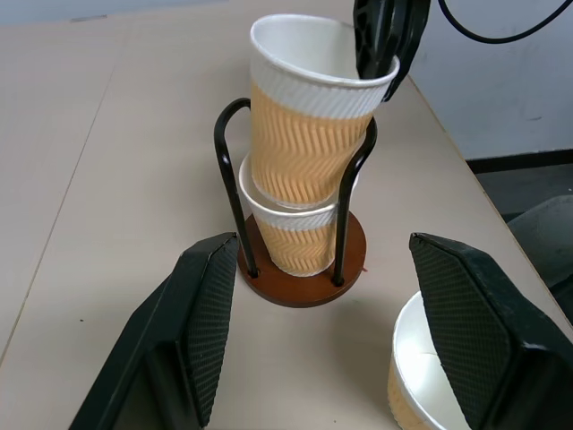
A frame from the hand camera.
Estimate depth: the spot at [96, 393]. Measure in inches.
~2.2 inches

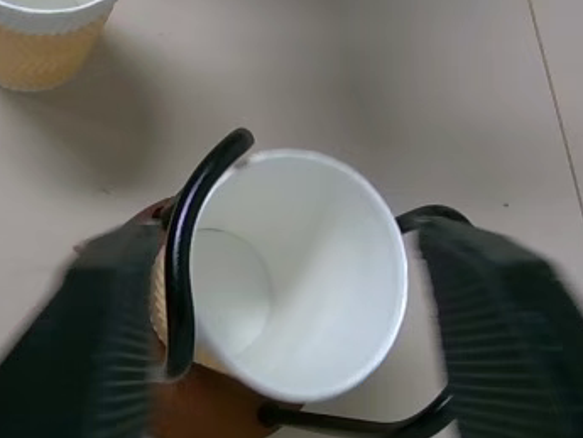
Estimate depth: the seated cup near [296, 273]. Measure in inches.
~10.8 inches

